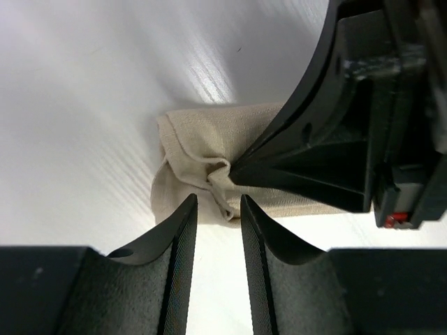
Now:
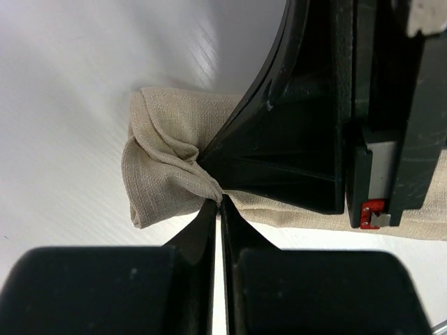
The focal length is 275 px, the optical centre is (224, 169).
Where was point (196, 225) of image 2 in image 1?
on the gripper
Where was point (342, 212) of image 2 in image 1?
moved
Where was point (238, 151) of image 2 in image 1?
moved
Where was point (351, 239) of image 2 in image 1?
hidden
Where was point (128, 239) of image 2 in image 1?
hidden
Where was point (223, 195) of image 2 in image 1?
moved
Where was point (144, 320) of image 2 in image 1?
on the gripper
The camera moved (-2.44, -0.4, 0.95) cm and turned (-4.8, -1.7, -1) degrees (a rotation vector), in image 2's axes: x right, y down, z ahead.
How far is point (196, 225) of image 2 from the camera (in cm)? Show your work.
In image 1: it moves with the camera, so can't triangulate
Depth by eye ≈ 10.1 cm
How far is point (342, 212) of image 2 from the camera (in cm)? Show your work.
In image 1: it moved, so can't triangulate
Depth by eye ≈ 12.2 cm
